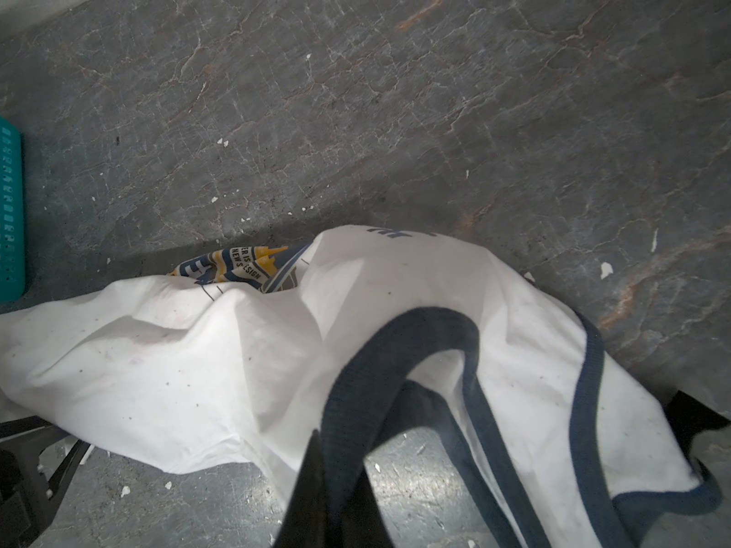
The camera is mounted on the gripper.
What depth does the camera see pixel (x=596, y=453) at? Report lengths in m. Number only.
0.207
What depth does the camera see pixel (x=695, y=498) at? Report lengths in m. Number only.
0.203
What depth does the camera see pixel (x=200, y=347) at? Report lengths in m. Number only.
0.214
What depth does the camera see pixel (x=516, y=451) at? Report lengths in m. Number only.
0.207
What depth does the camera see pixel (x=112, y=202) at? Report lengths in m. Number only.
0.301
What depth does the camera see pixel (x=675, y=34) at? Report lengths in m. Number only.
0.234
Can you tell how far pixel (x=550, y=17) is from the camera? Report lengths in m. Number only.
0.247
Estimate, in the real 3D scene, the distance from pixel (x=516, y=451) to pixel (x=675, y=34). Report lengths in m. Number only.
0.286
